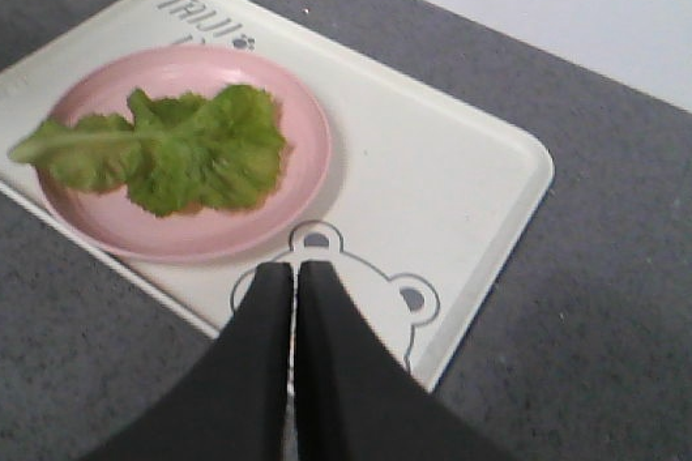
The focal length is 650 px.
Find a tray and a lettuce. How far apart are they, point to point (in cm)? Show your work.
Tray: pixel (432, 191), depth ≈ 46.3 cm
Lettuce: pixel (188, 152), depth ≈ 43.5 cm
Difference across the image ≈ 17.2 cm
Depth difference = 46.3 − 43.5 = 2.8 cm
Distance = √(difference across the image² + depth difference²) = √(17.2² + 2.8²) = 17.4 cm
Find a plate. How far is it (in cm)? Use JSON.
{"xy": [110, 221], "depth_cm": 41.9}
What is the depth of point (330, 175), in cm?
46.6
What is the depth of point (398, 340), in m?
0.385
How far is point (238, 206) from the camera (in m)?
0.425
